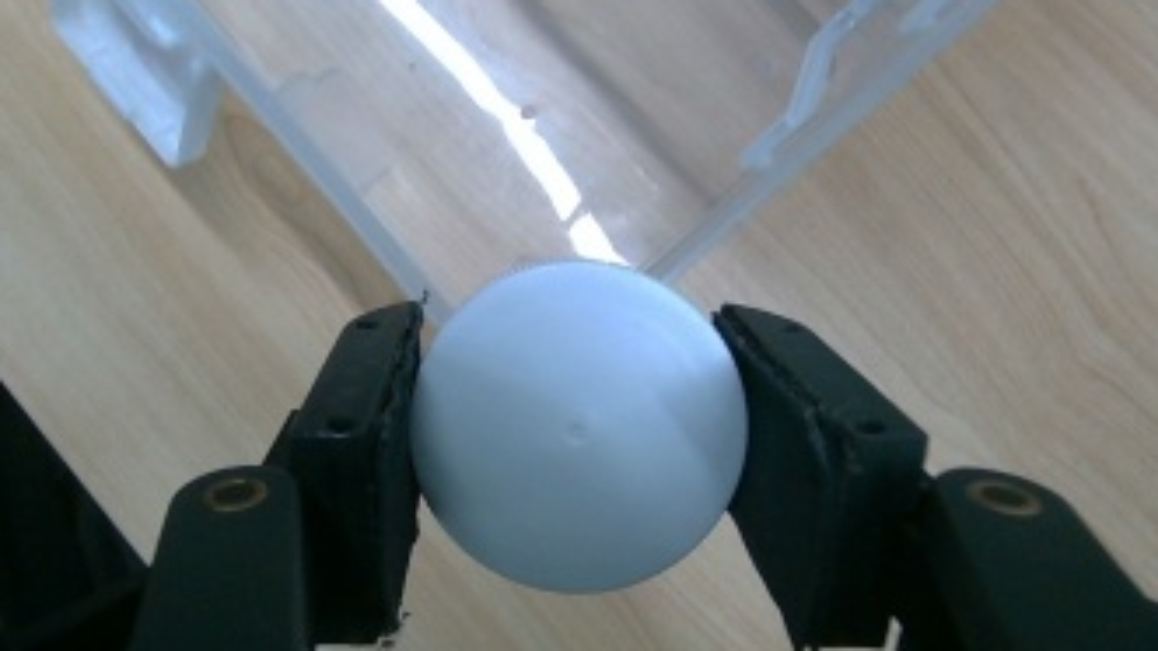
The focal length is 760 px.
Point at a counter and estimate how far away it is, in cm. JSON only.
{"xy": [1023, 246], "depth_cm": 28.1}
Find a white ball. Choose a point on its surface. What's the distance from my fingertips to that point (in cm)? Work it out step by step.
Where the fingertips would meet: pixel (562, 358), depth ≈ 11.2 cm
White ball: pixel (579, 425), depth ≈ 8.1 cm
Ahead = object depth - fingertip depth = 8.1 - 11.2 = -3.1 cm
Right of the fingertips ≈ -0.1 cm
Down from the fingertips ≈ 0.5 cm
Total distance = sqrt(ahead^2 + right^2 + down^2) = sqrt((-3.1)^2 + (-0.1)^2 + 0.5^2) = 3.1 cm
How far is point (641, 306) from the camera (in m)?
0.086
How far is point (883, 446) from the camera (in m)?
0.068
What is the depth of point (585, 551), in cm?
8.2
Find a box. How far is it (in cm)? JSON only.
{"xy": [551, 54], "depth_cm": 29.2}
